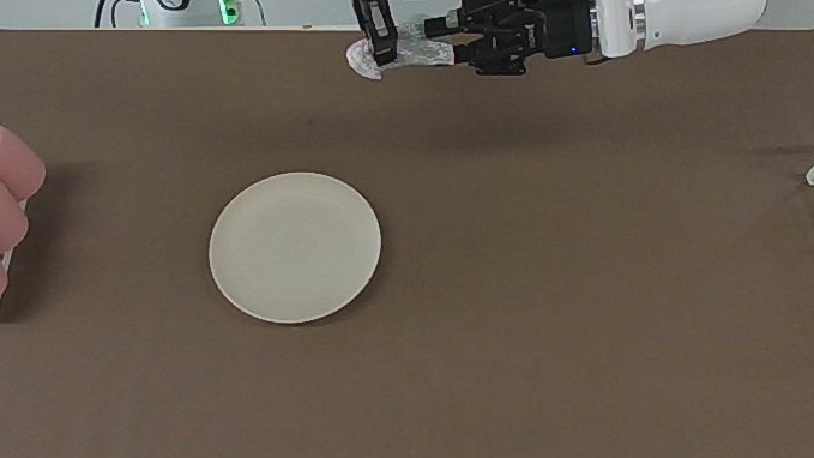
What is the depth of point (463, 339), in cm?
92.6
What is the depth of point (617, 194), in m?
1.062
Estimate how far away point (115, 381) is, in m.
0.887
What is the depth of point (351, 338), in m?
0.925
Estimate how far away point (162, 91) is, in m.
1.158
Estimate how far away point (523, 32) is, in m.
0.792
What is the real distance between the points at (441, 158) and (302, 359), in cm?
36.1
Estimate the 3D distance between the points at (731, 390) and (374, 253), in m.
0.471
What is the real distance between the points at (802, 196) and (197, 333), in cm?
86.2
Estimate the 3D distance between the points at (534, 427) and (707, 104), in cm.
59.4
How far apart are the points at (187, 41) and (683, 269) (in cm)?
84.7
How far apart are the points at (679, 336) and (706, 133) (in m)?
0.344
